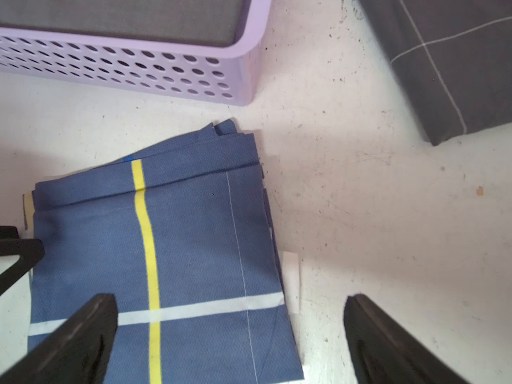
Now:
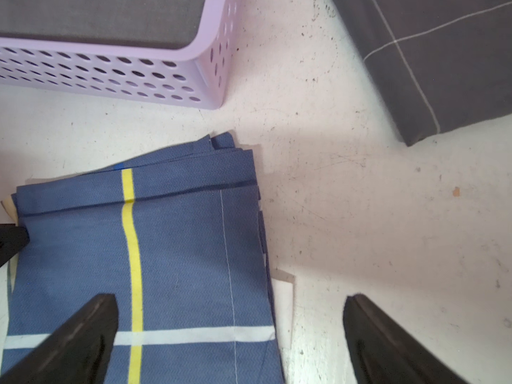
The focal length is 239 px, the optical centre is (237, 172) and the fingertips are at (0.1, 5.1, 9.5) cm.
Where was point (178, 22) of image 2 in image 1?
[213, 21]
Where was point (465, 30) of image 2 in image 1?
[493, 35]
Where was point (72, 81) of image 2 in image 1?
[108, 75]
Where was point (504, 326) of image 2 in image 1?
out of view
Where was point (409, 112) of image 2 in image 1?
[435, 112]
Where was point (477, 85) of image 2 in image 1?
[503, 88]
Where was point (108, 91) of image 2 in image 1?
[142, 86]
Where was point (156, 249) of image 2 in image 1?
[169, 232]
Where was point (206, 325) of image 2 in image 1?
[219, 297]
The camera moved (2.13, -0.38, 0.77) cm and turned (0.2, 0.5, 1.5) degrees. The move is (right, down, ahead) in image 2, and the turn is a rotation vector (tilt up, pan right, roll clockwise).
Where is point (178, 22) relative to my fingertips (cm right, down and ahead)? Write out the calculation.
Match in image 1: (213, 21)
Lens distortion: small
Corrected for the turn = (213, 21) rotated by (-0.2, -0.5, -1.5) degrees = (207, 23)
Shift in x = 207 - 178 = 29 px
Pixels from centre = 207 - 237 = -30 px
Depth = (focal length · move right - pixels from centre · move ahead) / shift = (239 · 2.13 - (-30) · 0.77) / 29 = (509.07 - (-23.1)) / 29 = 532.17 / 29 = 18.4 cm
Right of the camera ≈ -4.5 cm
Down from the camera ≈ -10.9 cm
From the fingertips = (right, down, depth) - fingertips = (-4.5, -10.9, 18.4) - (0.1, 5.1, 9.5) = (-4.6, -16.0, 8.9) cm
Between the fingers? no
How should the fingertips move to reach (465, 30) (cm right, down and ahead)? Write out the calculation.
Match in image 1: (493, 35)
Lens distortion: small
Corrected for the turn = (493, 35) rotated by (-0.2, -0.5, -1.5) degrees = (484, 31)
Shift in x = 484 - 465 = 19 px
Pixels from centre = 484 - 237 = 247 px
Depth = (focal length · move right - pixels from centre · move ahead) / shift = (239 · 2.13 - 247 · 0.77) / 19 = (509.07 - 190.19) / 19 = 318.88 / 19 = 16.8 cm
Right of the camera ≈ 16.1 cm
Down from the camera ≈ -9.3 cm
From the fingertips = (right, down, depth) - fingertips = (16.1, -9.3, 16.8) - (0.1, 5.1, 9.5) = (16.0, -14.4, 7.3) cm
Between the fingers? no
